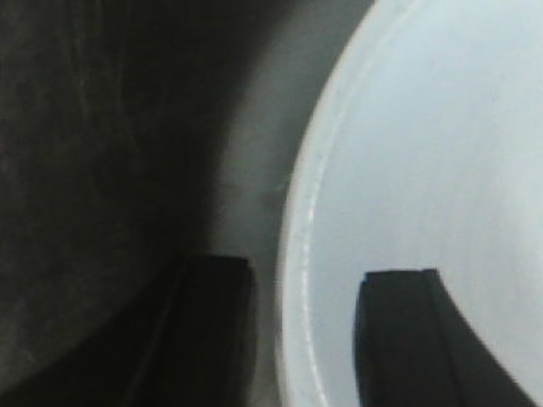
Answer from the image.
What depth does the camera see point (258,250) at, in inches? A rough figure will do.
6 in
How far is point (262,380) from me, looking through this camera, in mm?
155 mm
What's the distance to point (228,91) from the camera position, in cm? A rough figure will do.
14 cm
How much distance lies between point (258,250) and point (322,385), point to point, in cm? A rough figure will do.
3 cm
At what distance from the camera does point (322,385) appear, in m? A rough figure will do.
0.15 m
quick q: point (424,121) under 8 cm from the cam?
no
